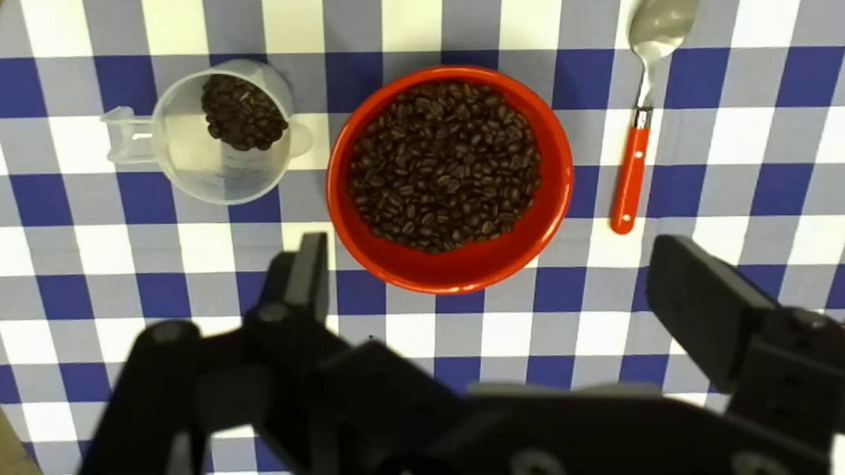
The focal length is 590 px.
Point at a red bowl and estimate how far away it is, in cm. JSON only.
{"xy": [558, 139], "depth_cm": 37.8}
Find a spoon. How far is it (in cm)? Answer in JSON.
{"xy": [633, 176], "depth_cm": 44.0}
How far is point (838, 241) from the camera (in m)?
0.466
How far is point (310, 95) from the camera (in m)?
0.425
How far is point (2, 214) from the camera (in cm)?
46.1
